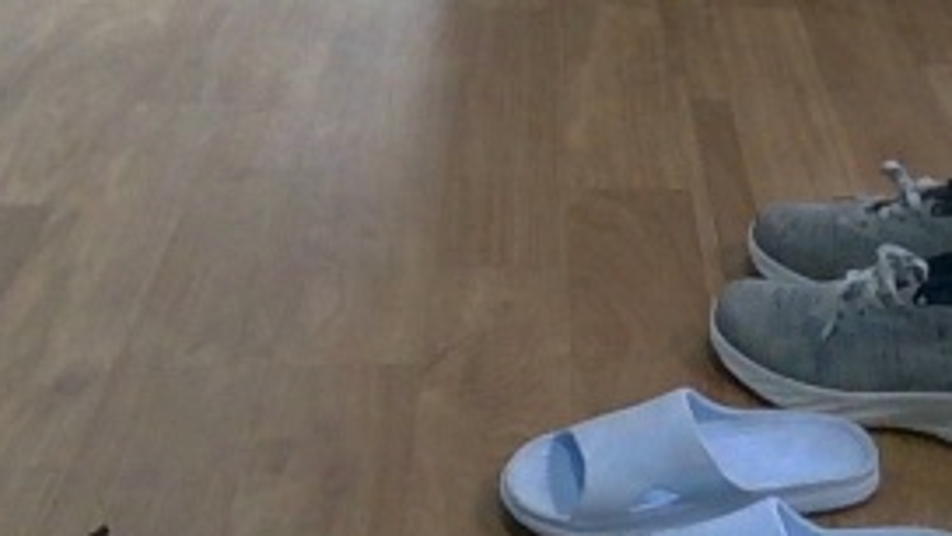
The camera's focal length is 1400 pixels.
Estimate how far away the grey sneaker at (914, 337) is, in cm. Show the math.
True span ≈ 11.0 cm
Edge pixels: (892, 426), (935, 260)
Span in the image = sqrt((935 - 892)^2 + (426 - 260)^2) = 171 px
Distance from the camera = focal length * true span / span in the image = 1400 * 11.0 / 171 = 90.1 cm
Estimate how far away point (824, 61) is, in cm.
137.9
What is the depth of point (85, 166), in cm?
116.5
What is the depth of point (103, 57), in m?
1.363
